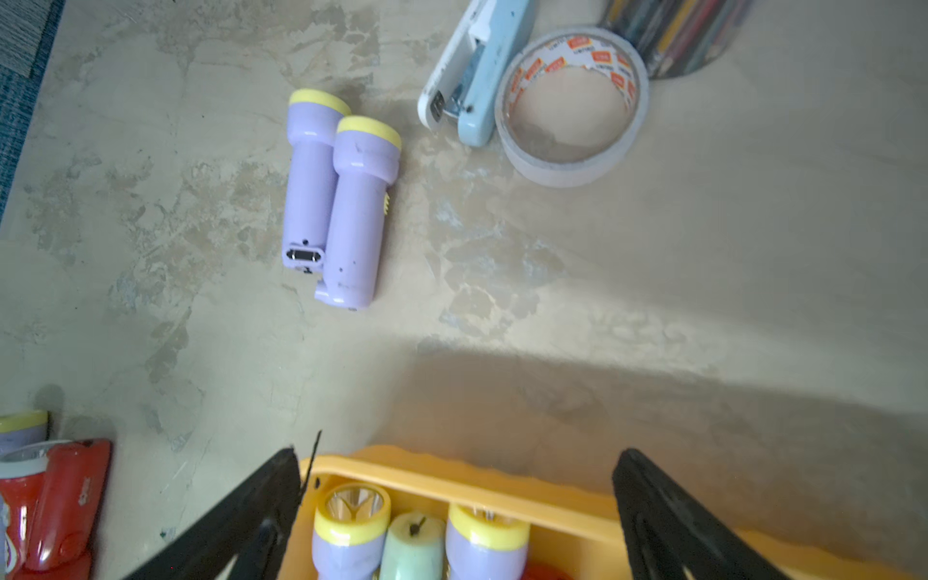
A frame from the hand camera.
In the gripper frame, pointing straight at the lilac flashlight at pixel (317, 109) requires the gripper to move up.
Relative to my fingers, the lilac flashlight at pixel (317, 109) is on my left.
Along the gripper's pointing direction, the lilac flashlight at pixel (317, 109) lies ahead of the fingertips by 8 inches.
